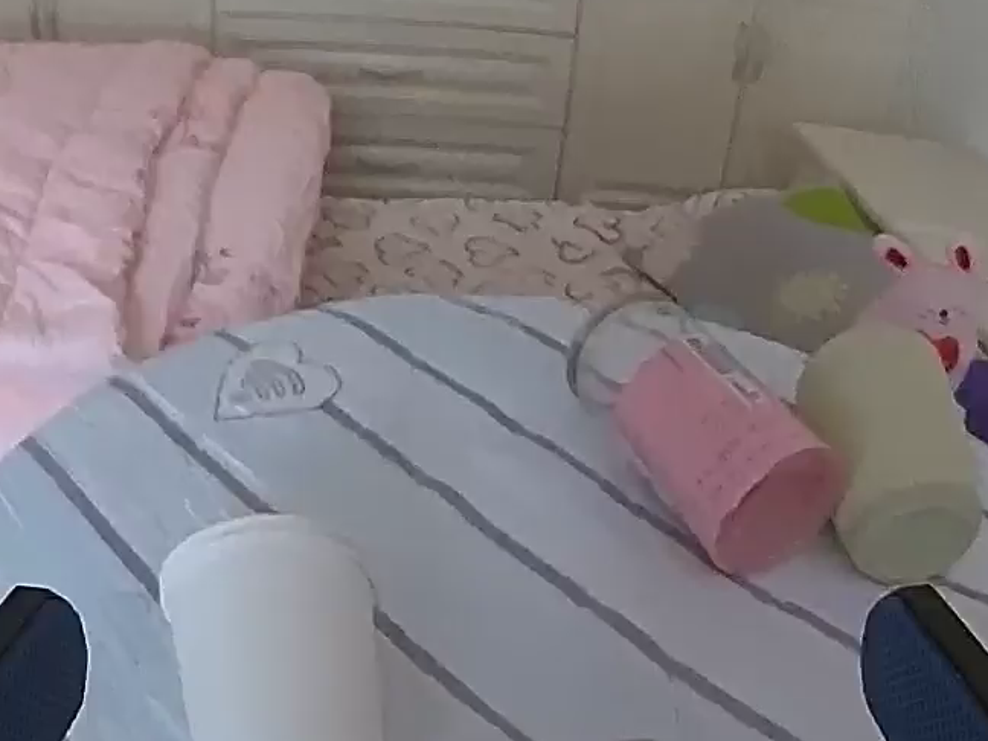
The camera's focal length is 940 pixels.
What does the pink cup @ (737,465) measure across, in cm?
Approx. 6cm.

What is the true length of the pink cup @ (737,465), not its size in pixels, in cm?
Approx. 10cm.

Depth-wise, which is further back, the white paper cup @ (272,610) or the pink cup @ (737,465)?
The pink cup.

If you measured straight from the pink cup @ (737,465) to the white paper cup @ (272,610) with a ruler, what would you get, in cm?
Approx. 19cm.

